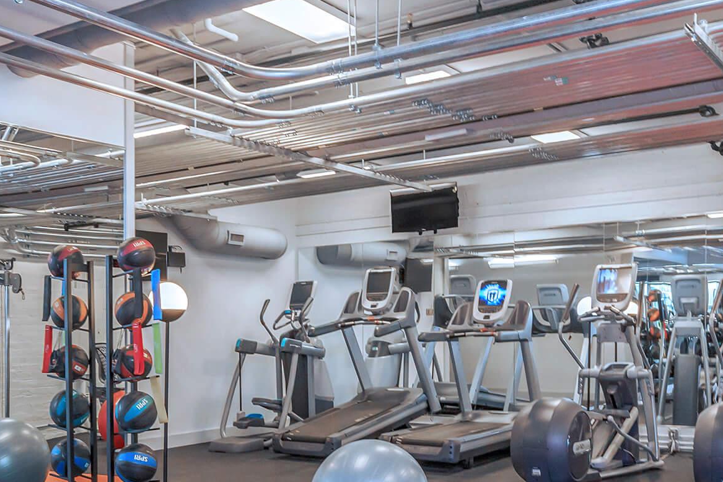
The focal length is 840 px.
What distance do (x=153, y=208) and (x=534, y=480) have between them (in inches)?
200

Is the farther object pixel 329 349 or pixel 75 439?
pixel 329 349

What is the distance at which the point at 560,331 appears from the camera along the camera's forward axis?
893cm

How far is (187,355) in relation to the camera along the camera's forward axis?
9.55 metres

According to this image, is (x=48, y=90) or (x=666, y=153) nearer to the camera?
(x=48, y=90)

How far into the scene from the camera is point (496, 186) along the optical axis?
936cm

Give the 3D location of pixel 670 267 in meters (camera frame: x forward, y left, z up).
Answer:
(8.64, -3.23, -0.28)

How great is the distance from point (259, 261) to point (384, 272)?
250 cm

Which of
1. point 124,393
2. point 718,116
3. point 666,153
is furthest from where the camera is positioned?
point 666,153

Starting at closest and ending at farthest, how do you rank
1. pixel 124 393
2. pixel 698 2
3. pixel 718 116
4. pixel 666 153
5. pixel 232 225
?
pixel 698 2, pixel 124 393, pixel 718 116, pixel 666 153, pixel 232 225

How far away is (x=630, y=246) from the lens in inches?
342

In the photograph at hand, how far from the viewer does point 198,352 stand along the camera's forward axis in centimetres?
970

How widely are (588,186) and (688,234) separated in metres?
1.12

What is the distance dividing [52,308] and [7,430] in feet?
2.62

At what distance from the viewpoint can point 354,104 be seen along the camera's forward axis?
574 cm

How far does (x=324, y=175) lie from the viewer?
9.15 m

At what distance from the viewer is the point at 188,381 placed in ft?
31.3

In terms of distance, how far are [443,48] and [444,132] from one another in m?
2.26

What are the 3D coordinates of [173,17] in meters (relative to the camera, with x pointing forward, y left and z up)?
(4.45, 0.94, 1.11)

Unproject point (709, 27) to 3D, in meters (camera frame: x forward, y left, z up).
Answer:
(4.46, -1.83, 1.11)

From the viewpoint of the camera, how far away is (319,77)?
5073mm

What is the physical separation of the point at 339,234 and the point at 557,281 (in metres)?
2.73

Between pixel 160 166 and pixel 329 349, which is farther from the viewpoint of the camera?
pixel 329 349
